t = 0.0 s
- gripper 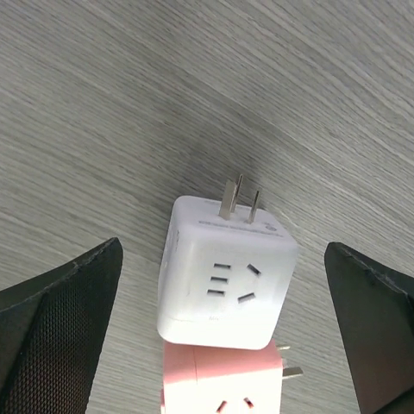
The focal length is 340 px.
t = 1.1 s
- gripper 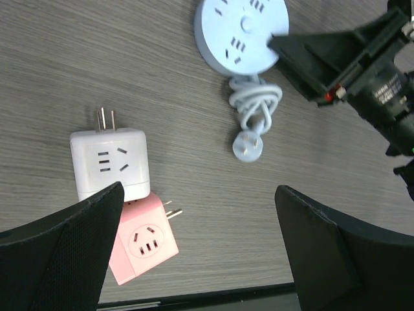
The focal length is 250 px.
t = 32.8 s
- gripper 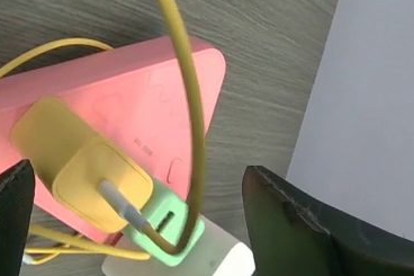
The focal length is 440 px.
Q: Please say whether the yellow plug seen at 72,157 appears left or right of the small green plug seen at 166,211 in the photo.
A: left
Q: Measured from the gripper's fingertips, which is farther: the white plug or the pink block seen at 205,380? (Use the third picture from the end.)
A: the pink block
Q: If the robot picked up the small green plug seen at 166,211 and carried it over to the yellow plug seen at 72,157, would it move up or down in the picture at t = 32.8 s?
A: up
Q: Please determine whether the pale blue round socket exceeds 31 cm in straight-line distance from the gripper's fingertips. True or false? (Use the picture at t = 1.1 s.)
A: false
